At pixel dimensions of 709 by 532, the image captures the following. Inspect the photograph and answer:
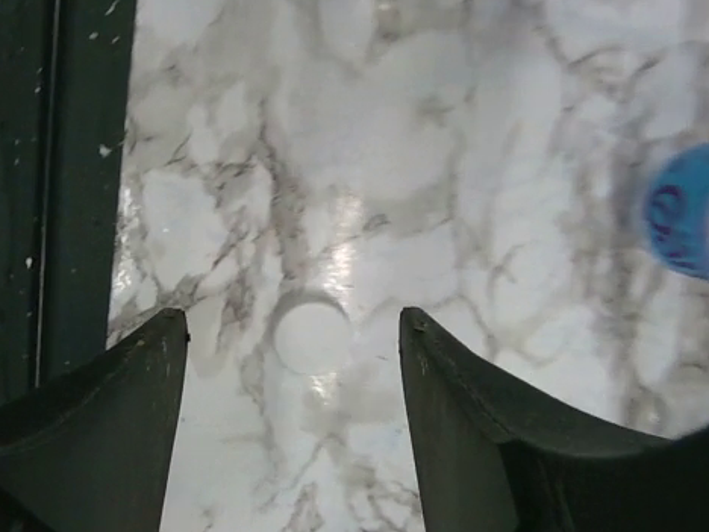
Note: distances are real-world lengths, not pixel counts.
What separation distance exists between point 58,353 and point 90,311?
0.029m

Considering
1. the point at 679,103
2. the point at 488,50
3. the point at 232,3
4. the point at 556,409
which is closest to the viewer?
the point at 556,409

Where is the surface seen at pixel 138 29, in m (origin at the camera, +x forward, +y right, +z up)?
(0.254, -0.096, 0.105)

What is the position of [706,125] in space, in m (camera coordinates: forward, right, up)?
(0.307, 0.177, 0.071)

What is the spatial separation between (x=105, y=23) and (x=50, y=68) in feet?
0.107

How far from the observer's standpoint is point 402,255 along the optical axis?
301mm

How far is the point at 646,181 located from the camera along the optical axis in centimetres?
31.0

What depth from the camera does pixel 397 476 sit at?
336 millimetres

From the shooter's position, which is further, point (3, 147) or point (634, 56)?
point (634, 56)

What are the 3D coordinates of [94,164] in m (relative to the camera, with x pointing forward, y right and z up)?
(0.272, -0.123, 0.048)

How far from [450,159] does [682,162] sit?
0.335ft

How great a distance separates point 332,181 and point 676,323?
0.206 metres

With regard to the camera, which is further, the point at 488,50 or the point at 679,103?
the point at 679,103

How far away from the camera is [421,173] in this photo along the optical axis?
11.46 inches

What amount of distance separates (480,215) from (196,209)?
0.140 m

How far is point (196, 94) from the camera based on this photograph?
26.5 centimetres

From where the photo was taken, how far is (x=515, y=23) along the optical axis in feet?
0.913

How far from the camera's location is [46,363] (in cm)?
29.4

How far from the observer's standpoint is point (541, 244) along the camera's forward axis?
31.1 centimetres

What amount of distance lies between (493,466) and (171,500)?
291 mm

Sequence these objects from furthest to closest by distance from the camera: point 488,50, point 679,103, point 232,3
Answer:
point 679,103
point 488,50
point 232,3

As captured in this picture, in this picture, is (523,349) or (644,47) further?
(523,349)

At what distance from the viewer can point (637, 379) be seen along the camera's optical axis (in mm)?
342
